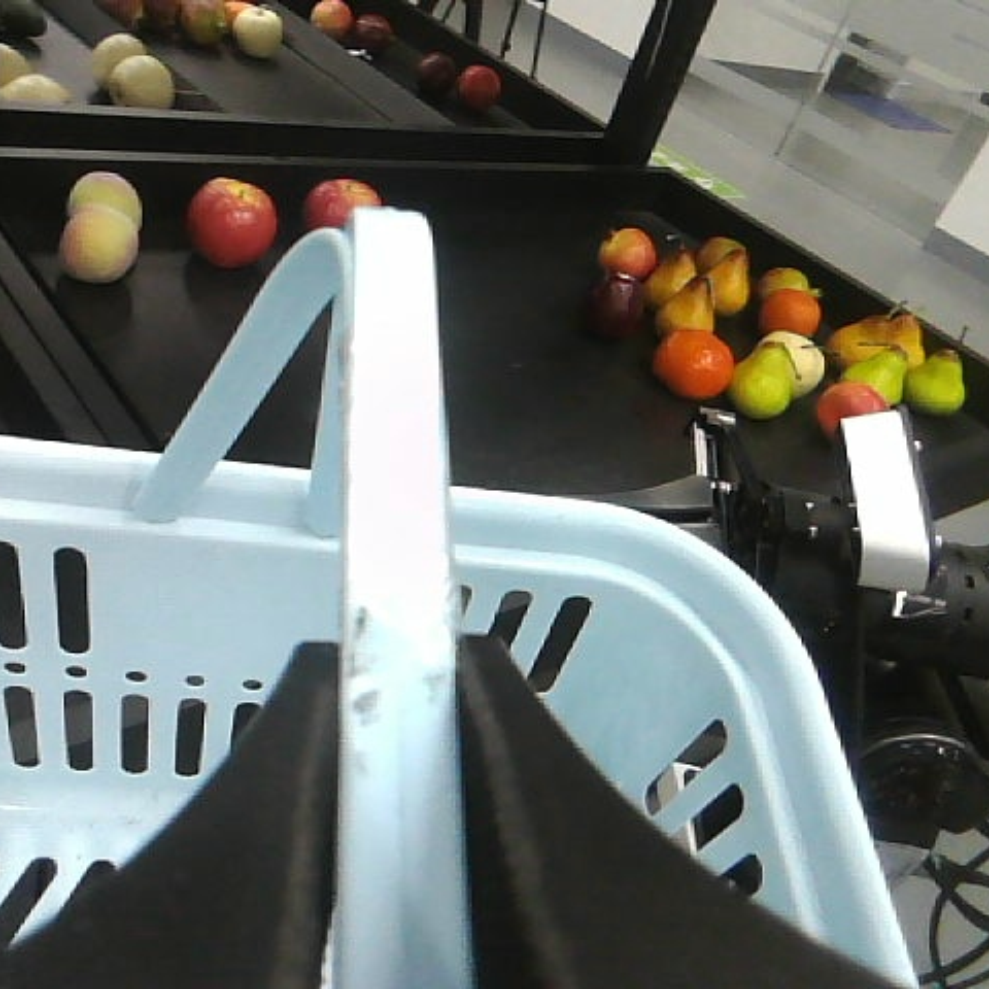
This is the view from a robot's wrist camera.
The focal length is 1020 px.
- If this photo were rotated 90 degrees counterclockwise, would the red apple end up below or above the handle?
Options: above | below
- below
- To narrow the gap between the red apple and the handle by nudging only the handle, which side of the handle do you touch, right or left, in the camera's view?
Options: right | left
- right
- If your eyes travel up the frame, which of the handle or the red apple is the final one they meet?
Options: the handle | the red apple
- the red apple
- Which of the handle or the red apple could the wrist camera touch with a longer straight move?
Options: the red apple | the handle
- the red apple
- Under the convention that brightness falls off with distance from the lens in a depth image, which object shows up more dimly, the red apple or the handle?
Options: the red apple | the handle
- the red apple
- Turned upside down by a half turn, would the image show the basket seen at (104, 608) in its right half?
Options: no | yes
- yes
